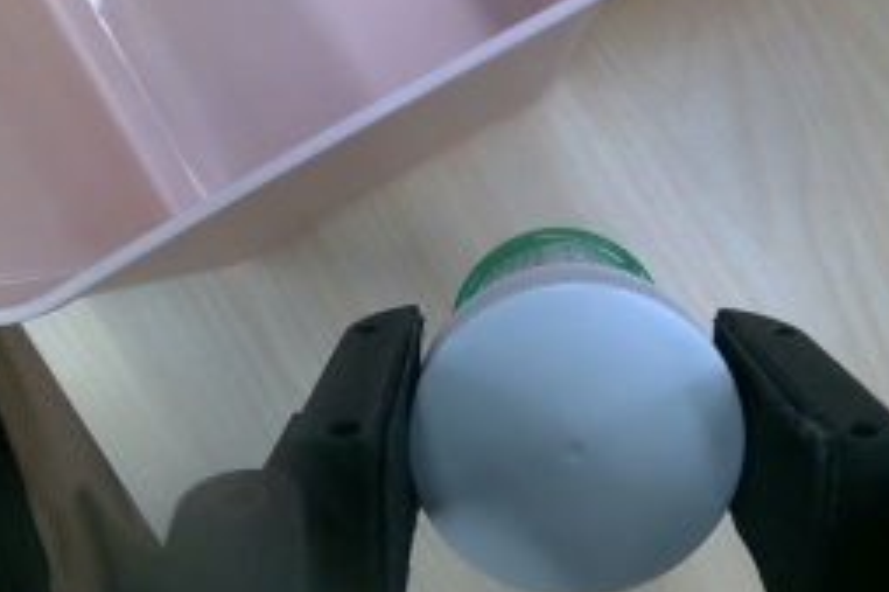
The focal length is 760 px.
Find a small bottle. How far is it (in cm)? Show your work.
Location: (575, 422)
Edges: (455, 315), (692, 553)
Apparent size = sqrt((692 - 455)^2 + (553 - 315)^2) = 336 px
True size: about 4.0 cm
Distance = focal length * true size / apparent size = 760 * 4.0 / 336 = 9.0 cm
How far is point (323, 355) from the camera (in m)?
0.26
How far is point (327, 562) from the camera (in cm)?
7.6
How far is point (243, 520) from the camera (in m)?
0.07
